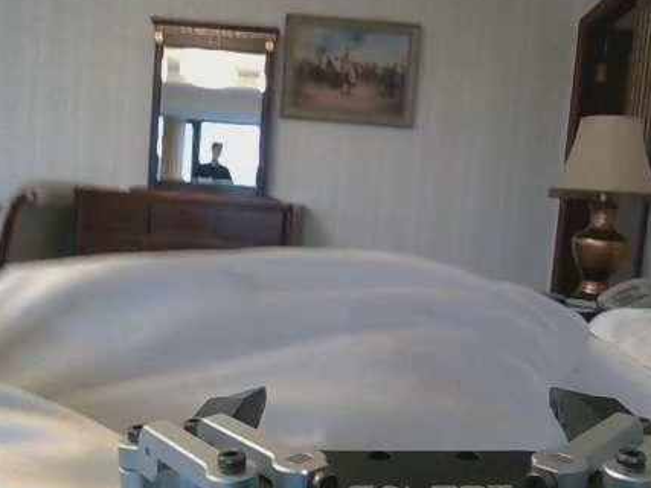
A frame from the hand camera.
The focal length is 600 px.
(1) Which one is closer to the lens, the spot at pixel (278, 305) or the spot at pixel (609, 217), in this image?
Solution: spot at pixel (278, 305)
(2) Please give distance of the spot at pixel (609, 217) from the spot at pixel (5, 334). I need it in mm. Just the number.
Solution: 2289
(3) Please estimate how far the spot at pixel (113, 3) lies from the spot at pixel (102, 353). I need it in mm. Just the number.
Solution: 3754
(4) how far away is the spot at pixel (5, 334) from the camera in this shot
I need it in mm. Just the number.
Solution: 404
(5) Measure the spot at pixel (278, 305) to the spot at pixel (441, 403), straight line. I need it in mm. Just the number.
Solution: 149
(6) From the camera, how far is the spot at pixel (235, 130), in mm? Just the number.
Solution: 3642
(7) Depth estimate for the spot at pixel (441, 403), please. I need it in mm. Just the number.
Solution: 460
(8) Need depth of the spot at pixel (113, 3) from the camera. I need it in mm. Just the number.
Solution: 3677
